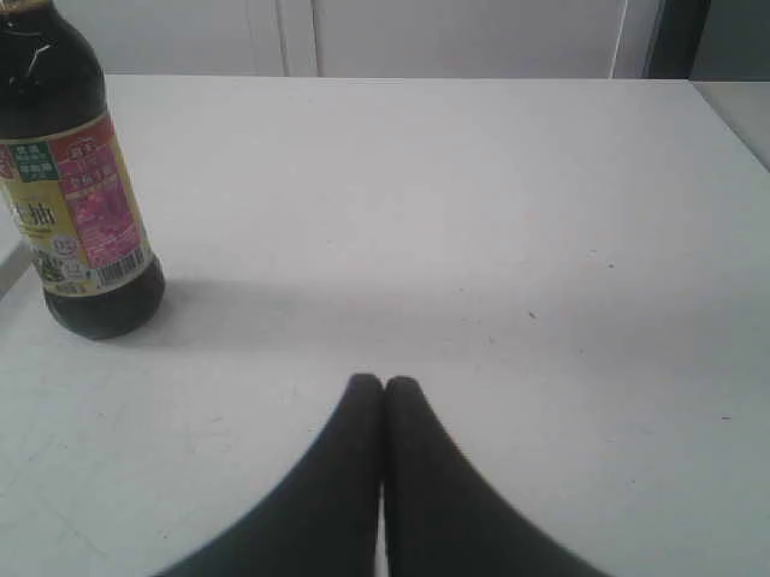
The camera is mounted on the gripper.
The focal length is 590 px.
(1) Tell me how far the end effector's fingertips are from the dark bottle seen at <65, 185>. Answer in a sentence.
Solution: The dark bottle seen at <65, 185> lies roughly 0.245 m from the fingertips.
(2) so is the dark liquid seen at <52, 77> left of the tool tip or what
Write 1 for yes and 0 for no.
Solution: 1
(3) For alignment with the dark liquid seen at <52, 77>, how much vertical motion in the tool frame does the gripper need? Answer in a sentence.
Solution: The up/down move of the end effector in its own frame that lines it up with the dark liquid seen at <52, 77> is 0.056 m up.
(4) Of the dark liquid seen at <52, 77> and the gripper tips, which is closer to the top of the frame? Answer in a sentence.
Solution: The dark liquid seen at <52, 77> is closer to the top edge than the gripper tips.
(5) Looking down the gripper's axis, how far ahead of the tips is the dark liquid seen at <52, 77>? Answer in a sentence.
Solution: Depth-wise, along the approach, the dark liquid seen at <52, 77> lies in front of the fingers by 0.183 m.
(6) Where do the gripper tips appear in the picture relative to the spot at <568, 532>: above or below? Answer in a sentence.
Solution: In the picture, the gripper tips are above the spot at <568, 532>.
